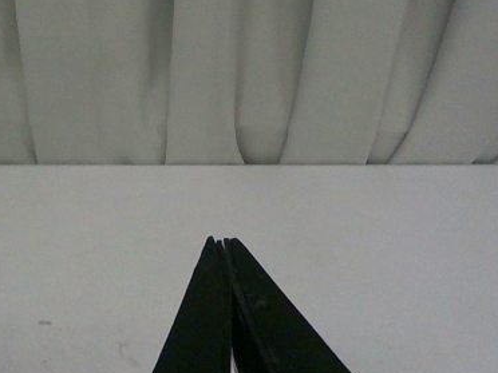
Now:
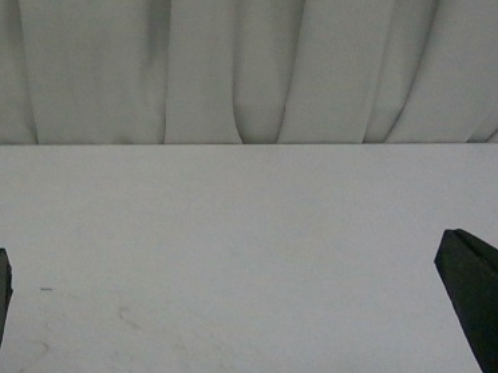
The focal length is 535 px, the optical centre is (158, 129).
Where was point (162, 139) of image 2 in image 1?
[163, 160]
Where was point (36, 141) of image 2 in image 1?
[35, 161]
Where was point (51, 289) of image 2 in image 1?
[50, 322]
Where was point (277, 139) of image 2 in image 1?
[280, 160]
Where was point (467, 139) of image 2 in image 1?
[473, 161]
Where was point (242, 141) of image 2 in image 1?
[245, 162]
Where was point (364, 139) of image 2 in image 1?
[368, 161]
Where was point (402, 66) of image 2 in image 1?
[408, 88]
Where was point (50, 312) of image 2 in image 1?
[48, 347]
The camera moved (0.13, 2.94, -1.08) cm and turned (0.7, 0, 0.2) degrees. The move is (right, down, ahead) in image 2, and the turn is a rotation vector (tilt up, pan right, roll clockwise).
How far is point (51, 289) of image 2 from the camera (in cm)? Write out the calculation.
Match in image 1: (50, 322)
Lens distortion: small
With the camera's turn undone = (50, 322) rotated by (-0.7, 0, -0.2) degrees = (50, 330)
Disparity in y = 330 − 289 = 41 px
Pixels from centre = 330 − 129 = 201 px
Depth = (focal length × move down − pixels from centre × move ahead) / disparity = (535 × 2.94 − 201 × (-1.08)) / 41 = (1572.9 − (-217.08)) / 41 = 1789.98 / 41 = 43.7 cm
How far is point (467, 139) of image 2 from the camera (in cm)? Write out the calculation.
Match in image 1: (473, 161)
Lens distortion: small
With the camera's turn undone = (473, 161) rotated by (-0.7, 0, -0.2) degrees = (473, 166)
Disparity in y = 166 − 139 = 27 px
Pixels from centre = 166 − 129 = 37 px
Depth = (focal length × move down − pixels from centre × move ahead) / disparity = (535 × 2.94 − 37 × (-1.08)) / 27 = (1572.9 − (-39.96)) / 27 = 1612.86 / 27 = 59.7 cm
